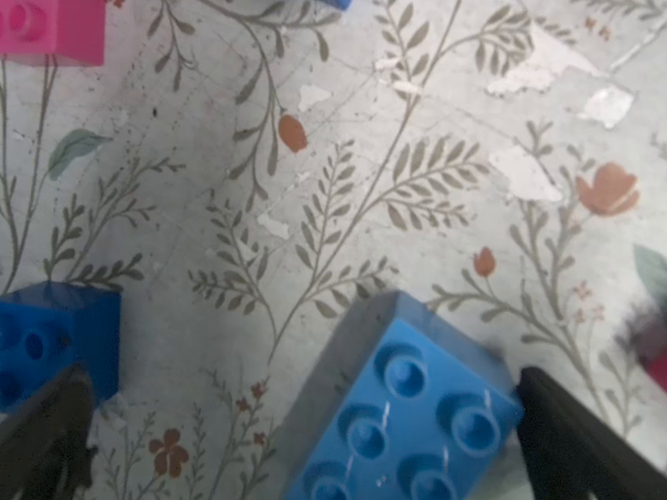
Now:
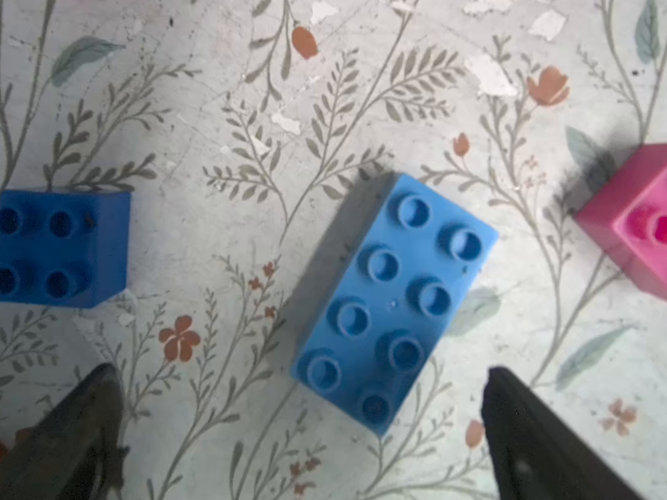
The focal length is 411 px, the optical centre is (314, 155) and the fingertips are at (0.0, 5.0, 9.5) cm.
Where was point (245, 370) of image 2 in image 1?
[234, 498]
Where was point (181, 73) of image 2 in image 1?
[165, 167]
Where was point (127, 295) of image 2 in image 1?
[119, 399]
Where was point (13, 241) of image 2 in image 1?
[0, 353]
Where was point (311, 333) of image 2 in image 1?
[291, 487]
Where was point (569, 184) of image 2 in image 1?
[639, 323]
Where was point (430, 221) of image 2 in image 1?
[426, 390]
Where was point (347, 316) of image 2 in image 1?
[323, 493]
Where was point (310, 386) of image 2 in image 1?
out of view
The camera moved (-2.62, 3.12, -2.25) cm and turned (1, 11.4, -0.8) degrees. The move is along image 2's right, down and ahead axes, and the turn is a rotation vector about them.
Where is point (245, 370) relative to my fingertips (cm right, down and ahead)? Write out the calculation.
Same point in image 1: (234, 498)
Lens distortion: small
With the camera's turn undone = (234, 498) rotated by (-1, -11.4, 0.8) degrees = (137, 531)
Shift in y = 531 - 370 = 161 px
Pixels from centre = 531 - 155 = 376 px
Depth = (focal length · move down - pixels from centre · move ahead) / shift = (411 · 3.12 - 376 · (-2.25)) / 161 = (1282.32 - (-846)) / 161 = 2128.32 / 161 = 13.2 cm
Right of the camera ≈ -2.2 cm
Down from the camera ≈ 6.5 cm
From the fingertips = (right, down, depth) - fingertips = (-2.2, 6.5, 13.2) - (0.0, 5.0, 9.5) = (-2.2, 1.5, 3.7) cm
Between the fingers? no
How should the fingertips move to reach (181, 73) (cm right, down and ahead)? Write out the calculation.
Same point in image 1: (165, 167)
Lens distortion: small
With the camera's turn undone = (165, 167) rotated by (-1, -11.4, 0.8) degrees = (63, 173)
Shift in x = 63 - 181 = -118 px
Pixels from centre = 63 - 314 = -251 px
Depth = (focal length · move right - pixels from centre · move ahead) / shift = (411 · (-2.62) - (-251) · (-2.25)) / (-118) = (-1076.82 - 564.75) / (-118) = -1641.57 / (-118) = 13.9 cm
Right of the camera ≈ -4.5 cm
Down from the camera ≈ -2.6 cm
From the fingertips = (right, down, depth) - fingertips = (-4.5, -2.6, 13.9) - (0.0, 5.0, 9.5) = (-4.5, -7.6, 4.4) cm
Between the fingers? no
